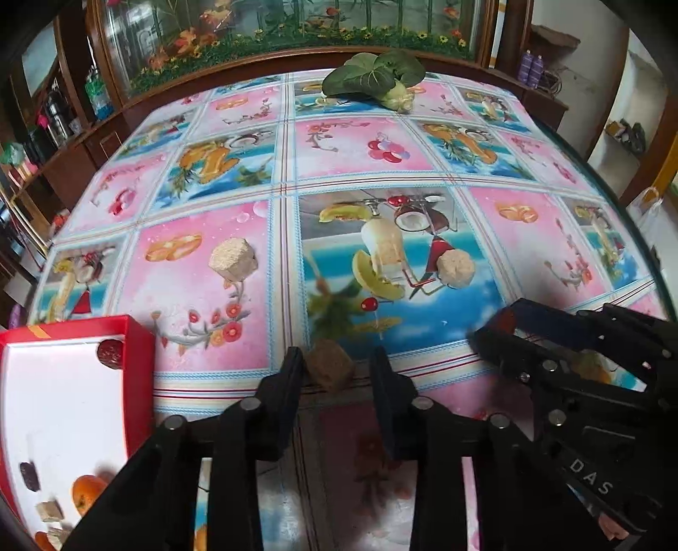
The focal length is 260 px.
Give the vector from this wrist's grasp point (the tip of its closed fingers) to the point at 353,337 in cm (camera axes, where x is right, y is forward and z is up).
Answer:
(0.9, 0.4, 0.9)

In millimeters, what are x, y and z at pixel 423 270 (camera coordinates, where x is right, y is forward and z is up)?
(53, 155, 10)

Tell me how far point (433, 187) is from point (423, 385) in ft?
0.516

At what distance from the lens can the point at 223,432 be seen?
63 millimetres

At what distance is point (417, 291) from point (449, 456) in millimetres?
104

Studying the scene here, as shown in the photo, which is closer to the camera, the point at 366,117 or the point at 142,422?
the point at 142,422

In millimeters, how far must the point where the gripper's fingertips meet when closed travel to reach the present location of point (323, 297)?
34

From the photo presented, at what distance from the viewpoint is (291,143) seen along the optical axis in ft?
0.774

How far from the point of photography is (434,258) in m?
0.159

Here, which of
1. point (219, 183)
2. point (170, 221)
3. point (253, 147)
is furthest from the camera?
point (253, 147)

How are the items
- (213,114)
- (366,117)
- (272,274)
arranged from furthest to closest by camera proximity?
(213,114) > (366,117) > (272,274)

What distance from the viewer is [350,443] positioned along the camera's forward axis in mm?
106

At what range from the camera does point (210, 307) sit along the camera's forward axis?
0.144 metres

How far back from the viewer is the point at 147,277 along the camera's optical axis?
0.155 metres

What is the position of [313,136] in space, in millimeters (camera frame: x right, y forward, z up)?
(-24, 243, 159)

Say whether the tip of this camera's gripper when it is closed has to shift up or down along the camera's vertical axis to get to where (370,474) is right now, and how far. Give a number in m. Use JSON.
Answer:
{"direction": "down", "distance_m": 0.052}

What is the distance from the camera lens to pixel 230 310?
14.3 centimetres

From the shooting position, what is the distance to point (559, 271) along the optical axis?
6.07 inches

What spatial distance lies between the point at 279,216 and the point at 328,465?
6.24 inches

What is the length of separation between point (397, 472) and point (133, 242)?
253mm

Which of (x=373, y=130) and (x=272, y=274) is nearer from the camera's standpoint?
(x=272, y=274)

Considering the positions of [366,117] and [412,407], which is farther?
[366,117]

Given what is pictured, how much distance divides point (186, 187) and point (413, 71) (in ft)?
1.093

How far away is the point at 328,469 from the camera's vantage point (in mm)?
100

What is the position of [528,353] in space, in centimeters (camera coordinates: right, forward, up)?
(8.3, 8.9, -2.9)

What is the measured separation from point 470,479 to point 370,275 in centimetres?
12.8

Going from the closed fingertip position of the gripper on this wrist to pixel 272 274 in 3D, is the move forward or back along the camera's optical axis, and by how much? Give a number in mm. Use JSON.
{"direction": "forward", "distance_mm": 24}
